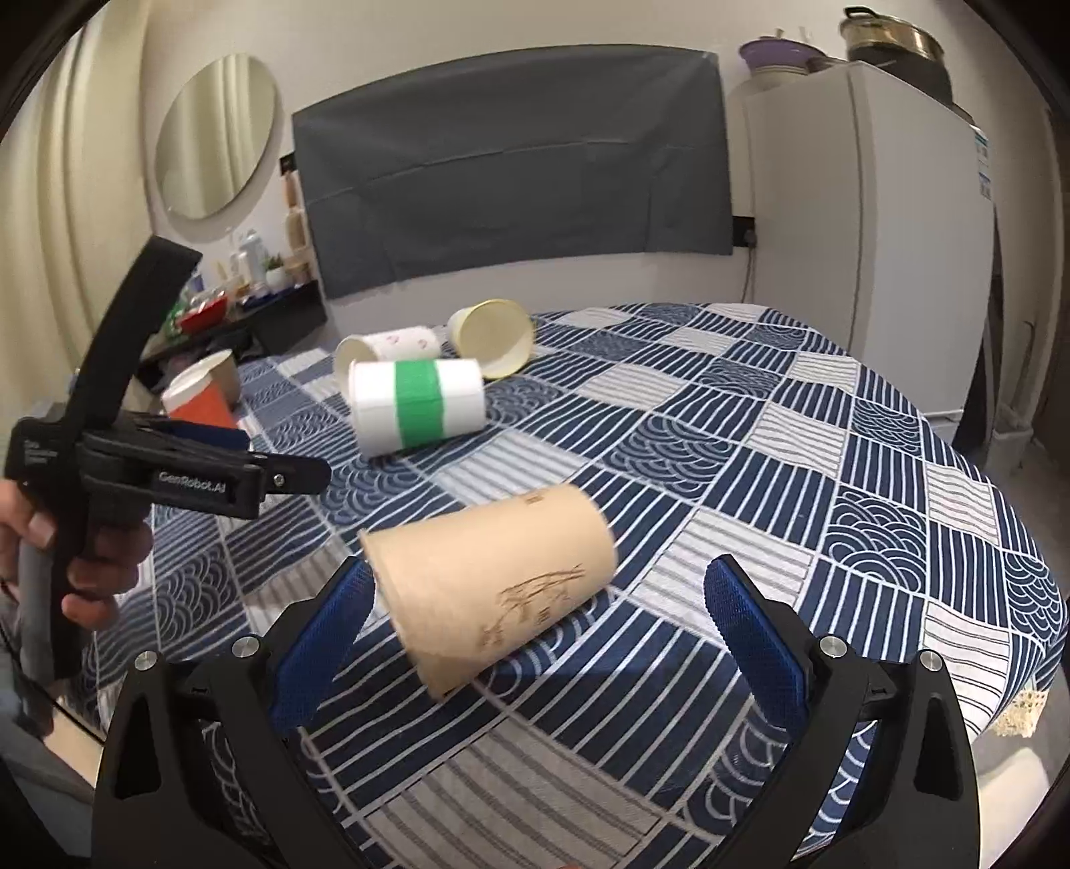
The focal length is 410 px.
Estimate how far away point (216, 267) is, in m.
0.921
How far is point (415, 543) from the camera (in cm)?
13.0
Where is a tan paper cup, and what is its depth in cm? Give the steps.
Position in the image: (492, 333)
Endpoints: (457, 351), (533, 326)
Apparent size = √((533 − 457)² + (351 − 326)²) = 80 px
True size ≈ 7.7 cm
Distance from the camera = focal length × true size / apparent size = 410 × 7.7 / 80 = 39.5 cm
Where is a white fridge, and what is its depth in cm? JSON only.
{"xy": [834, 257], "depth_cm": 58.9}
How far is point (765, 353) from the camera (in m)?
0.388
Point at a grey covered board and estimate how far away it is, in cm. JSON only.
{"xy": [562, 149], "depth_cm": 82.3}
